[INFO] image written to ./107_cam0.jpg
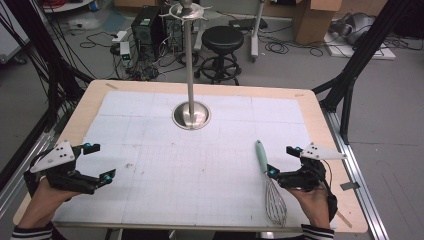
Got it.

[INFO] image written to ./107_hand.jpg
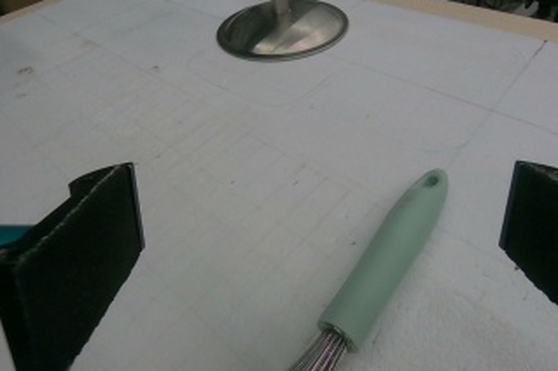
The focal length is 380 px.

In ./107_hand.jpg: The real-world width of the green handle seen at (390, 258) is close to two centimetres.
